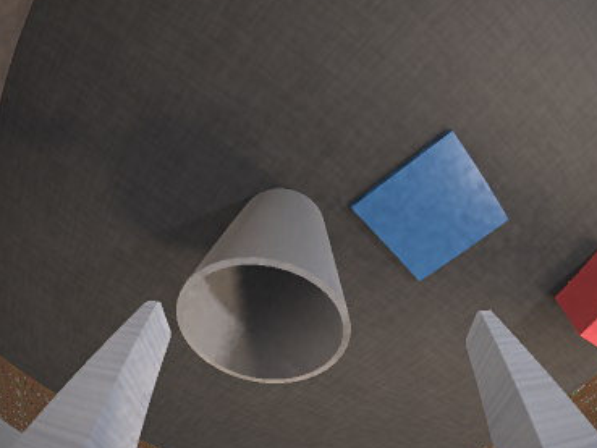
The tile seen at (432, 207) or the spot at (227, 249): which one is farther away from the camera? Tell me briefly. The tile seen at (432, 207) is farther.
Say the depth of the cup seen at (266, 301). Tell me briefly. Maybe 19.6 centimeters.
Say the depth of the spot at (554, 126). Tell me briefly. Close to 16.9 centimeters.
